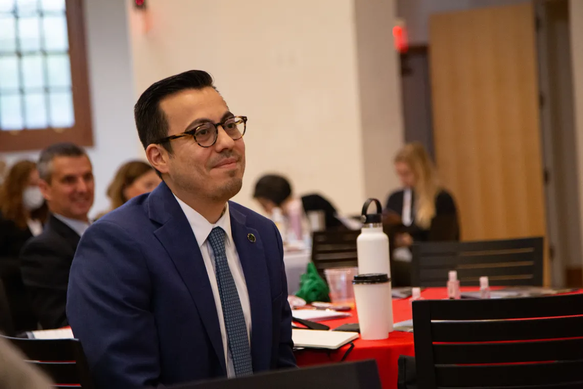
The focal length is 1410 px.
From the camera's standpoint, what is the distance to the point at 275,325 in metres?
3.74

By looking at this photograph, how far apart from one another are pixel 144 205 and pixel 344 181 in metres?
9.25

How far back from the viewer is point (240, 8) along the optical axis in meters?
13.1

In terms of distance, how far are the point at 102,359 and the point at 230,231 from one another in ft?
2.39

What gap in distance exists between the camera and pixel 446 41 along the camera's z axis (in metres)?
14.8

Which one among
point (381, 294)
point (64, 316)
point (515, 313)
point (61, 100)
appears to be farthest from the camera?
point (61, 100)

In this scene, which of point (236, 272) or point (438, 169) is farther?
point (438, 169)

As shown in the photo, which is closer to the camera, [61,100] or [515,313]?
[515,313]

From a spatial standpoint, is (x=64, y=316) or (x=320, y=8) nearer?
(x=64, y=316)

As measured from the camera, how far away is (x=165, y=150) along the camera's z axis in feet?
12.2

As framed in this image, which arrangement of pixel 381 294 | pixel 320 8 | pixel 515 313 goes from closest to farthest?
pixel 515 313
pixel 381 294
pixel 320 8

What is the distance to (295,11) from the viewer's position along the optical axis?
12.9 m

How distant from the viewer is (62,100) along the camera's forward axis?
15754 millimetres

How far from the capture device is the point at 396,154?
1294 cm

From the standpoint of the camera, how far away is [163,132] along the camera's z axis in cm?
370

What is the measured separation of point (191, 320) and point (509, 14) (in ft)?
38.0

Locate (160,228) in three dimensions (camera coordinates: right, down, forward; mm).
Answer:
(-328, 85, 3523)

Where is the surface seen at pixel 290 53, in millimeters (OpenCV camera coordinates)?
(-7, -1299, 12953)

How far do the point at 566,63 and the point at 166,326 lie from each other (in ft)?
41.3

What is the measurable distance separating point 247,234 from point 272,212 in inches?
268

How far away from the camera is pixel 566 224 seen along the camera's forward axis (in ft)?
51.3

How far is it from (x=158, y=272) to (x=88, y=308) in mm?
212

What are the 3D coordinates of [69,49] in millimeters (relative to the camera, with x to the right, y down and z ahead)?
(-2496, -1623, 15785)
